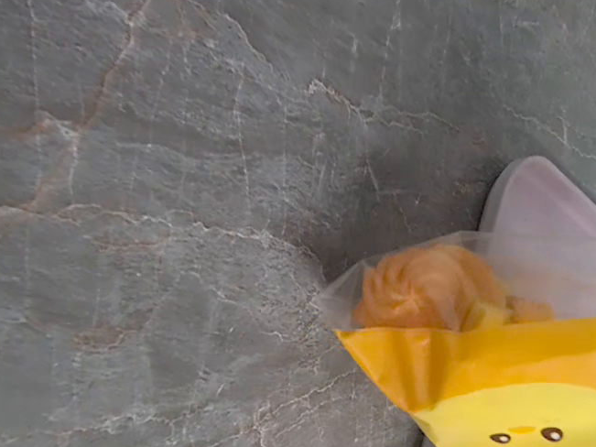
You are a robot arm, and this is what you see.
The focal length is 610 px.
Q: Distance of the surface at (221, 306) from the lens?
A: 21.0 cm
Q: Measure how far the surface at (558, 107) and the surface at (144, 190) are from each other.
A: 25.5 cm
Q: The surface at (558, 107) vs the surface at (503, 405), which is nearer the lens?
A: the surface at (503, 405)
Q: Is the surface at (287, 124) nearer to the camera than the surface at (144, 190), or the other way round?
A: the surface at (144, 190)
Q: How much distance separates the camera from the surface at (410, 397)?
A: 20.9 cm
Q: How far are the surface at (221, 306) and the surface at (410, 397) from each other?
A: 7.2 cm
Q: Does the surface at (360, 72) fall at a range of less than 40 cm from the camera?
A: yes
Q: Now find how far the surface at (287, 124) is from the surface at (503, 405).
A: 11.7 cm
